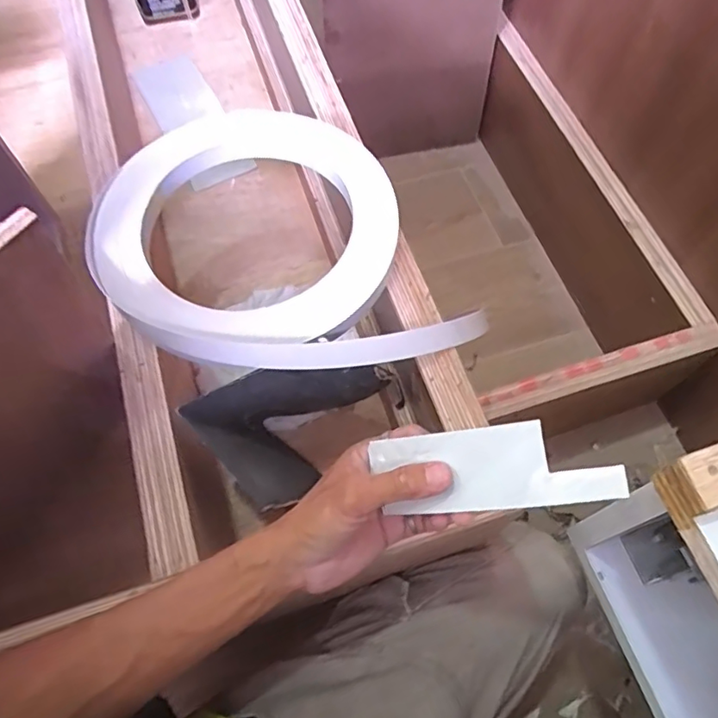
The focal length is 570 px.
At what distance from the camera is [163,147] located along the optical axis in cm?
55.9

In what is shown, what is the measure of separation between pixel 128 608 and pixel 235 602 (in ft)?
0.220

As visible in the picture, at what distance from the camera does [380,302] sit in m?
0.523

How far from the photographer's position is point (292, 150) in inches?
22.51

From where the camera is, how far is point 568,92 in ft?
3.007

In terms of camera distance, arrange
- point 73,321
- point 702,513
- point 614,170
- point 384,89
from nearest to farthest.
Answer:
1. point 702,513
2. point 73,321
3. point 614,170
4. point 384,89

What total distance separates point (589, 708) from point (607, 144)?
0.792 m

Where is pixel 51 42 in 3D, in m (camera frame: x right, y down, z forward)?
(-0.478, -0.491, 0.915)

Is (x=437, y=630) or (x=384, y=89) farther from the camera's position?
(x=384, y=89)

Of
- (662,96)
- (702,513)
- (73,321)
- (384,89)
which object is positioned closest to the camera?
(702,513)

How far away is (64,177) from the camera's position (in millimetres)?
813

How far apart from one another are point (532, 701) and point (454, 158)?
0.961 meters

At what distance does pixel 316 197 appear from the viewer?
2.277 ft

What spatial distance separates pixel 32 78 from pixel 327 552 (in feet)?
2.917

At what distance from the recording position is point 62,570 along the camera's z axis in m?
0.623

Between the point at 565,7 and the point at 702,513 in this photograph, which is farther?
the point at 565,7

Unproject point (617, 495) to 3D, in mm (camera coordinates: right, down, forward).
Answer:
(144, 76, 306)

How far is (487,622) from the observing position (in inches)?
19.54

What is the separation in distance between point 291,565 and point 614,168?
2.585 feet

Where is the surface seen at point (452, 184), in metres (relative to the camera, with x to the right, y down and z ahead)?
(0.189, -0.348, 1.139)

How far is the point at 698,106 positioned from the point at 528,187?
0.291 m

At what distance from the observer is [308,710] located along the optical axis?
0.429 metres
